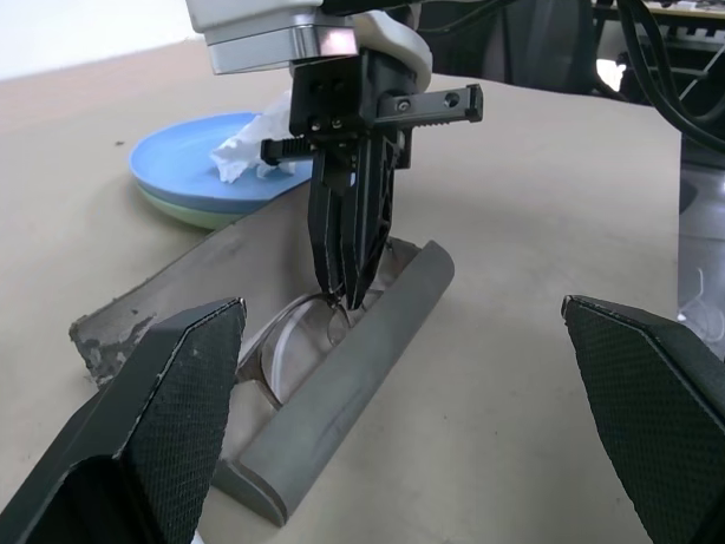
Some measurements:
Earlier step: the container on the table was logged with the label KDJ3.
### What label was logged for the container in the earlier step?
KDJ3

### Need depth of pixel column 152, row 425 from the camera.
About 6.2 centimeters

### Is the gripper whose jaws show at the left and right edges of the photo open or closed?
Wide open

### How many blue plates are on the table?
There is one blue plate.

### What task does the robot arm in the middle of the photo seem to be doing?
Handling items in a grey container

